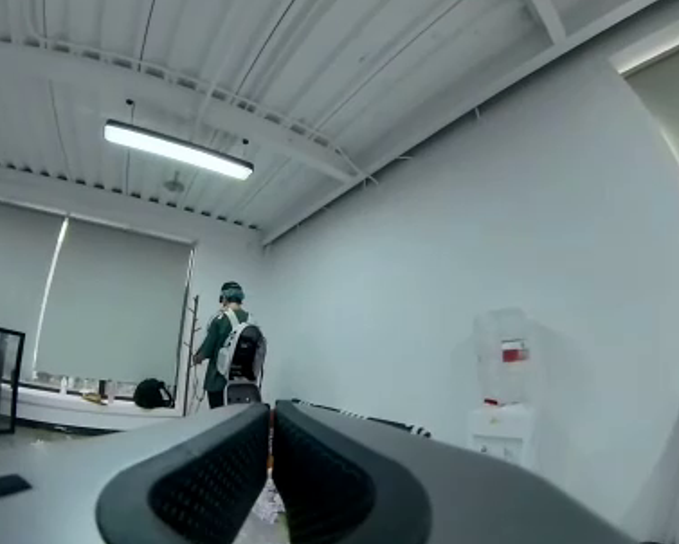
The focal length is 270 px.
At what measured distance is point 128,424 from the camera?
7.338 feet

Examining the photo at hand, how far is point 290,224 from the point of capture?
3397 millimetres

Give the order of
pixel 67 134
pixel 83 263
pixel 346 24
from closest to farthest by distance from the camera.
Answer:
pixel 346 24 < pixel 67 134 < pixel 83 263

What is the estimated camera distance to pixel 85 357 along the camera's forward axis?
2.240 metres

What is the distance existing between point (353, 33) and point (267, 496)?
7.279ft

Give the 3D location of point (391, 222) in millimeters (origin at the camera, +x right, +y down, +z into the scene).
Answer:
(453, -422, 2342)

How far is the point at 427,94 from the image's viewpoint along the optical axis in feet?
6.195

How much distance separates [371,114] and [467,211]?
3.530 ft

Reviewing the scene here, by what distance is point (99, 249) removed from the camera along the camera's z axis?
257.1 cm

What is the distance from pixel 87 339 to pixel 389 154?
3.885m

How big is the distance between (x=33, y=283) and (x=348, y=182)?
152.21 inches

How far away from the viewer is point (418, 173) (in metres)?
2.209

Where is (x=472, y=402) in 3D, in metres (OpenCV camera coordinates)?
(0.833, 0.777, 1.543)

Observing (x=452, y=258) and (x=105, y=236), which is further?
(x=105, y=236)

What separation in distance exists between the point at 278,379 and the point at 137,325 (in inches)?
76.32

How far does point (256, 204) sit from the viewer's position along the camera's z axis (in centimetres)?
329.6

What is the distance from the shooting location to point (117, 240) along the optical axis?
2.750 m

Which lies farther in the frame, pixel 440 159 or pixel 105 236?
pixel 105 236

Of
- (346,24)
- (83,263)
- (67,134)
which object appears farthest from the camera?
(83,263)

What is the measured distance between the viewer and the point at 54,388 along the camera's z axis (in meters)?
1.906

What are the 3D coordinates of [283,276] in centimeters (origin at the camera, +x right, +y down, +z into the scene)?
(-73.6, 6.1, 353.0)

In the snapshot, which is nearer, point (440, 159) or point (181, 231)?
point (440, 159)

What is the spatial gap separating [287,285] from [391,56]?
2679 mm
